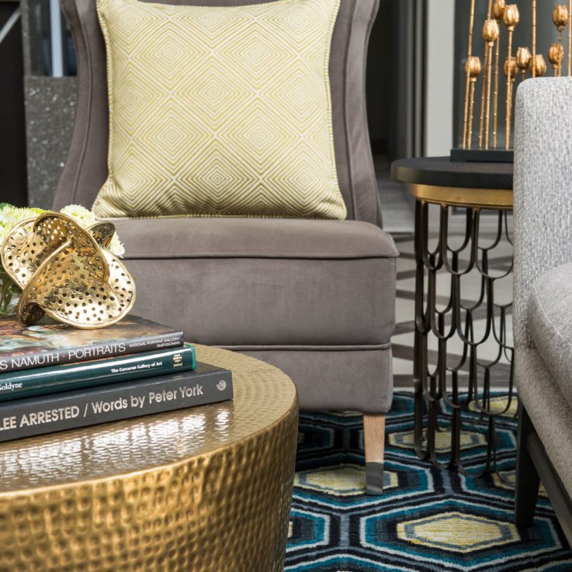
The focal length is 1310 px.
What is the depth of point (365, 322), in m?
2.443
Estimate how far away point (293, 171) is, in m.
2.732
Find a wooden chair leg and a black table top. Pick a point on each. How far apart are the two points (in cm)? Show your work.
Wooden chair leg: pixel (525, 473), depth ≈ 229.2 cm
Black table top: pixel (453, 172), depth ≈ 234.0 cm
Gap across the image ≈ 54.6 cm
Depth gap = 234.0 − 229.2 = 4.8 cm
Distance = √(gap across the image² + depth gap²) = √(54.6² + 4.8²) = 54.8 cm
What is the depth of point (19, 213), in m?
1.816
